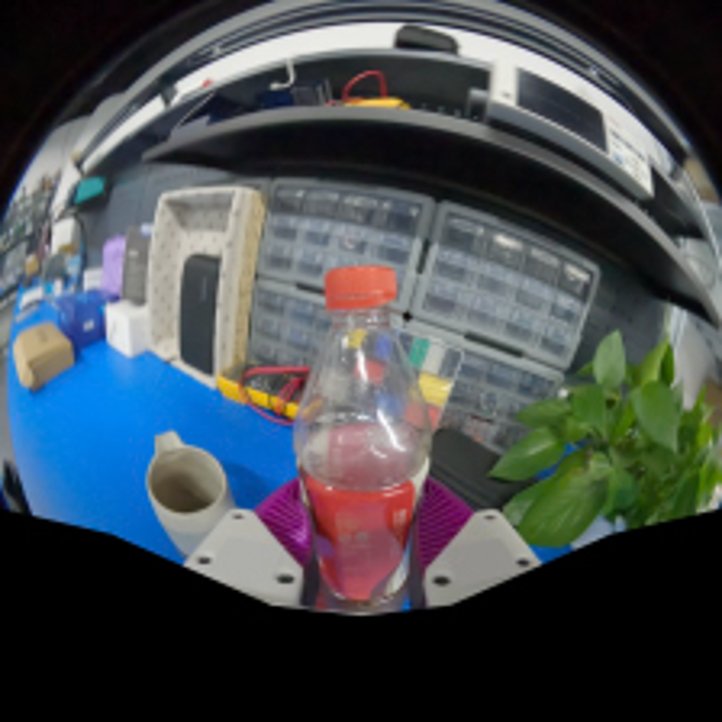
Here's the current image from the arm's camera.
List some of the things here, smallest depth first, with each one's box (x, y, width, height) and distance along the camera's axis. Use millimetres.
1. beige mug: [145, 432, 90, 126], 215 mm
2. black case: [432, 429, 103, 80], 331 mm
3. clear plastic drawer organizer: [413, 203, 187, 168], 367 mm
4. black case: [180, 255, 39, 119], 395 mm
5. clear plastic drawer organizer: [258, 180, 177, 133], 419 mm
6. black case: [122, 229, 29, 77], 468 mm

